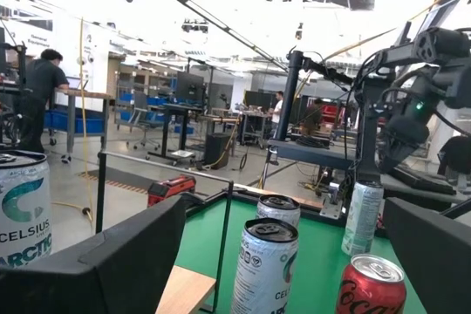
1. To crop away whatever lies beyond the red can at (x=372, y=290), on the side opposite the black-topped can at (x=269, y=235), which edge of the image would you trim, left or right?
right
2. If the robot exchanged the positions of the red can at (x=372, y=290) and the black-topped can at (x=269, y=235), would the red can at (x=372, y=290) appear on the left or right of the black-topped can at (x=269, y=235)?
left
3. If you index the photo as a matrix with rows counted from the top, does the black-topped can at (x=269, y=235) sit in a later row than the red can at (x=372, y=290)?
no
